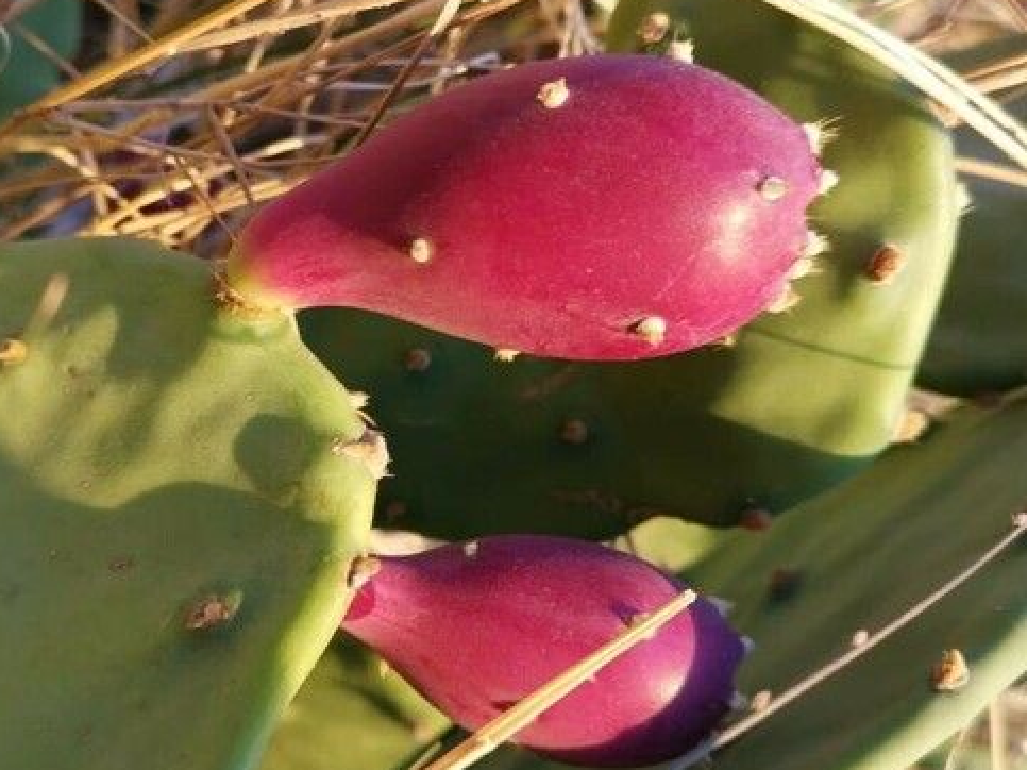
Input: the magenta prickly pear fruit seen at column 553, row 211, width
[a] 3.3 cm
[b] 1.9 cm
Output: [a] 3.3 cm
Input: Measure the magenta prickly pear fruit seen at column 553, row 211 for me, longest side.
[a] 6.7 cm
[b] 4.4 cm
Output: [a] 6.7 cm
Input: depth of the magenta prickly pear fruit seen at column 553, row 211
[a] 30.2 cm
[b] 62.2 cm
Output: [a] 30.2 cm
